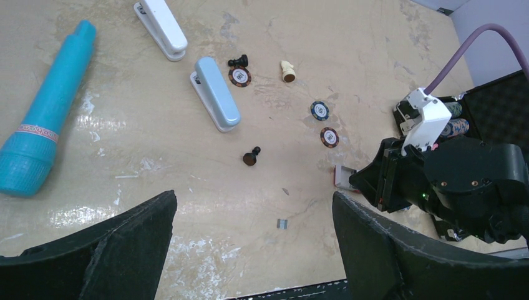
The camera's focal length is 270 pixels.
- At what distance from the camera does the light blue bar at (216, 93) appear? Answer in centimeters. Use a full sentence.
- Seen from the camera, the light blue bar at (216, 93) lies at a depth of 37.4 centimeters.
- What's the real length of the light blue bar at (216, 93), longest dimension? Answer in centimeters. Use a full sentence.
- Measured along its longest side, the light blue bar at (216, 93) is about 10.5 centimeters.
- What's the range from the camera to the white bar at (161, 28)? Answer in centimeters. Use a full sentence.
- The estimated depth of the white bar at (161, 28) from the camera is 37.2 centimeters.
